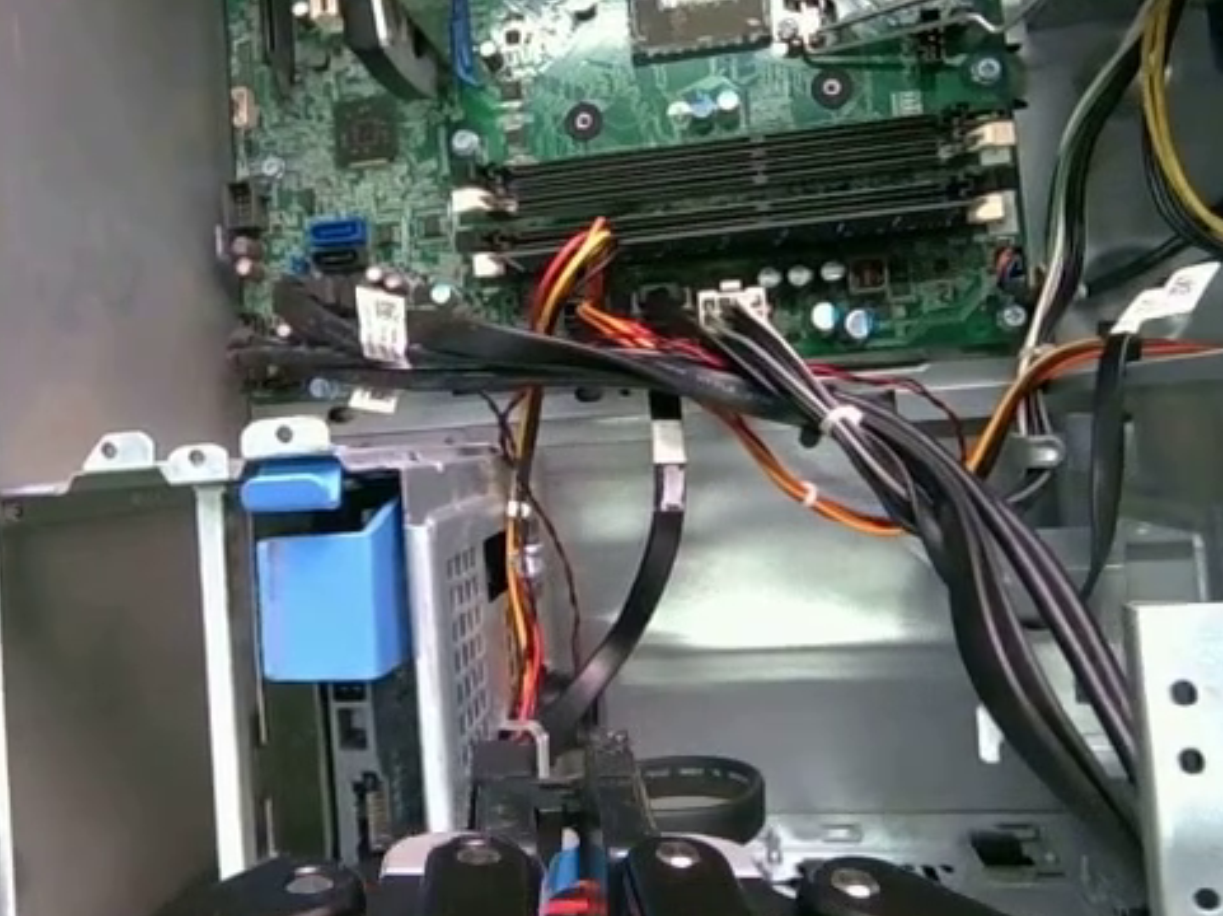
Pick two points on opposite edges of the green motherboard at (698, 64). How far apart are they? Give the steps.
Real span ≈ 24.4 cm
Edges: (232, 64), (1015, 64)
Span in the image = 1015 - 232 = 783 px
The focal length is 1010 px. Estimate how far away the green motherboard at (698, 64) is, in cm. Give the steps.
Distance = focal length * real span / span in the image = 1010 * 24.4 / 783 = 31.5 cm
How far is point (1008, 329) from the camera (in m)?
0.286
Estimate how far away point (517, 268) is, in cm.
30.6
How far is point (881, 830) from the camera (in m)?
0.303
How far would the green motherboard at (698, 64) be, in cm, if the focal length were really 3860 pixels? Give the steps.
Distance = focal length * real span / span in the image = 3860 * 24.4 / 783 = 120.3 cm
